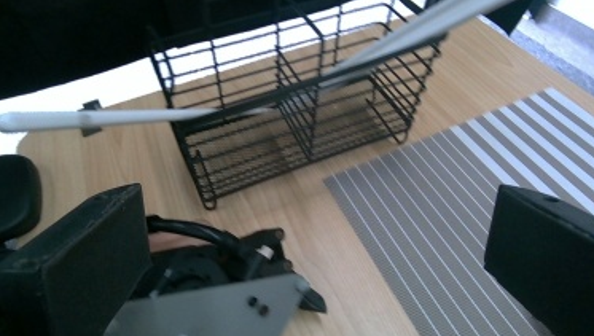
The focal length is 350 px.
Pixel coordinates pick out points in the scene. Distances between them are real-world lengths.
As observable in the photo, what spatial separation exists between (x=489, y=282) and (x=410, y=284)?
0.203 feet

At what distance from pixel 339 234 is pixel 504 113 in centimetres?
23.7

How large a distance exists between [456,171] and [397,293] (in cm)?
13.8

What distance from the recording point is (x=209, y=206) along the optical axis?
31.3cm

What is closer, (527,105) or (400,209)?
(400,209)

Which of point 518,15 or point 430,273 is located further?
point 518,15

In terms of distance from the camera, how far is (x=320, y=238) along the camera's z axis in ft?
0.964

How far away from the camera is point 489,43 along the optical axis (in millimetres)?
459

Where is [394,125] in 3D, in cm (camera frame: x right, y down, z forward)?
(10.2, -4.5, 37.0)

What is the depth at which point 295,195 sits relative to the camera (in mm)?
320

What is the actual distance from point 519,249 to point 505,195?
1.2 centimetres

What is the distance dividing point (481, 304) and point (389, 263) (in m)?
0.072

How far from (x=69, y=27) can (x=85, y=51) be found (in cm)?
7.8

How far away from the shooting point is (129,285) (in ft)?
0.248

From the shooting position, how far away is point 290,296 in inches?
6.31

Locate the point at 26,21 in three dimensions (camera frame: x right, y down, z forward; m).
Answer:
(-0.700, -0.379, 0.870)

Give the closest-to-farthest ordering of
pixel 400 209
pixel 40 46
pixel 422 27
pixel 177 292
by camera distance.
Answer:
pixel 177 292
pixel 422 27
pixel 400 209
pixel 40 46

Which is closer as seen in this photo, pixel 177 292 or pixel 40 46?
pixel 177 292

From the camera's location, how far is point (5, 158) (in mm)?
315

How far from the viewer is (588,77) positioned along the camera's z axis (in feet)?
4.429

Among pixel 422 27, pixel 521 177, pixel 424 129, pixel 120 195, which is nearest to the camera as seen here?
pixel 120 195

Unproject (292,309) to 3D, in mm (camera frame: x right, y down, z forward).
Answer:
(-2, 66, 159)

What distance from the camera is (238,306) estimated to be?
14.5cm
